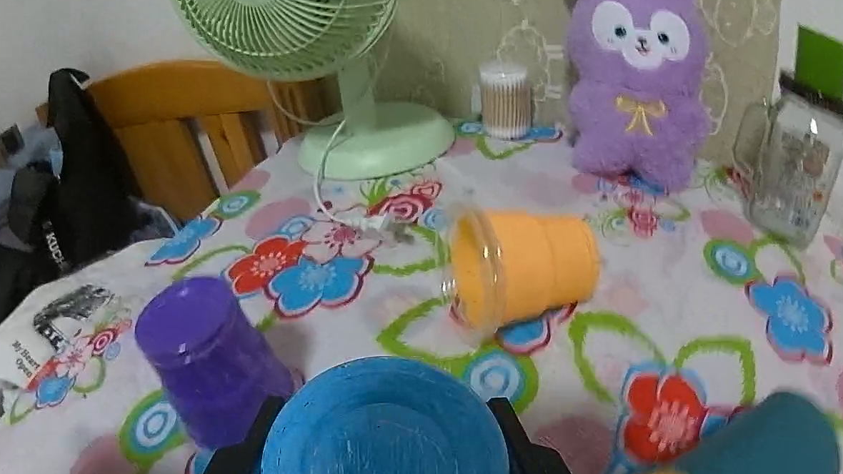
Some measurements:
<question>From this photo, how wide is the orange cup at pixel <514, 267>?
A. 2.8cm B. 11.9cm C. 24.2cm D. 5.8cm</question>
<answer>D</answer>
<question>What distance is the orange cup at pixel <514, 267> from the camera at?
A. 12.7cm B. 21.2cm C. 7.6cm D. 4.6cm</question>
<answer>B</answer>
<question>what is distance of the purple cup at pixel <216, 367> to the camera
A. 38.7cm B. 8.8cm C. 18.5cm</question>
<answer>C</answer>
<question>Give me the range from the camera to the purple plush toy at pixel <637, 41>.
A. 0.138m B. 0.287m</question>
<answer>B</answer>
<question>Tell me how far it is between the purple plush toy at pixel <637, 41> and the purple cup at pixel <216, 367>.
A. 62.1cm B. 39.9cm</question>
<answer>B</answer>
